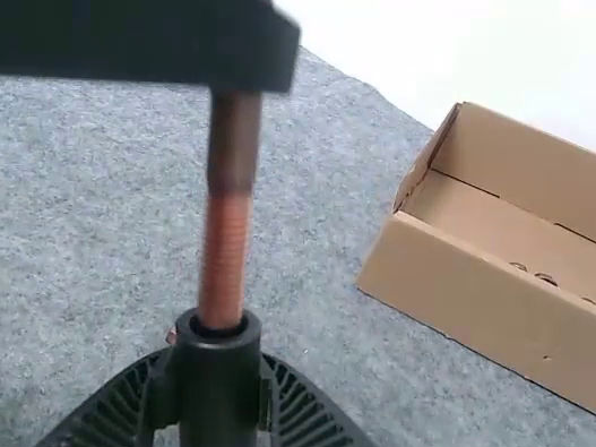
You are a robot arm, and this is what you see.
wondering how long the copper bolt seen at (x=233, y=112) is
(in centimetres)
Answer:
5.0 centimeters.
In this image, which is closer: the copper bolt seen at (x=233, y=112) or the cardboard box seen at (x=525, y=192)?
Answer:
The copper bolt.
